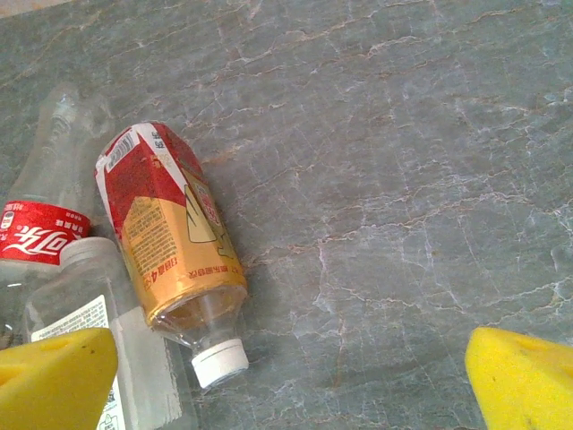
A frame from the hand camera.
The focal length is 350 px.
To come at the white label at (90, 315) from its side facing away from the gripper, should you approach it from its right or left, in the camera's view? Left
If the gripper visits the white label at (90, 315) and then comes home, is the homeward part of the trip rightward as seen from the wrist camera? Yes
